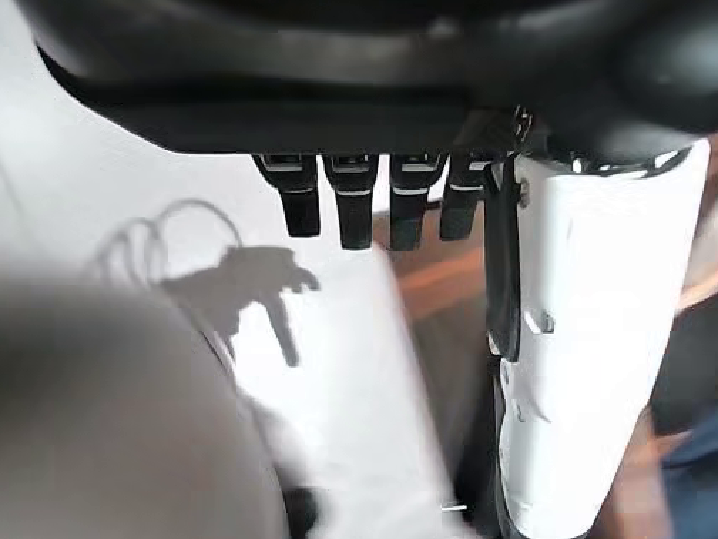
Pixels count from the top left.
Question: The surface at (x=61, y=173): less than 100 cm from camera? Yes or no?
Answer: yes

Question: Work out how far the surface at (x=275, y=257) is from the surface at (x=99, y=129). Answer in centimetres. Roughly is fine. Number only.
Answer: 25

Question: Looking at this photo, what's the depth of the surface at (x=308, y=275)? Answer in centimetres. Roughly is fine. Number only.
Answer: 61

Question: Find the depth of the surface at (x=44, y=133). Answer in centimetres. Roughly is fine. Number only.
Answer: 54

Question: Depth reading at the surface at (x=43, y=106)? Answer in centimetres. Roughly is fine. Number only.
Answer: 54

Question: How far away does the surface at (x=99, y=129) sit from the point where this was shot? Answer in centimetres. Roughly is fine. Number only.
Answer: 56

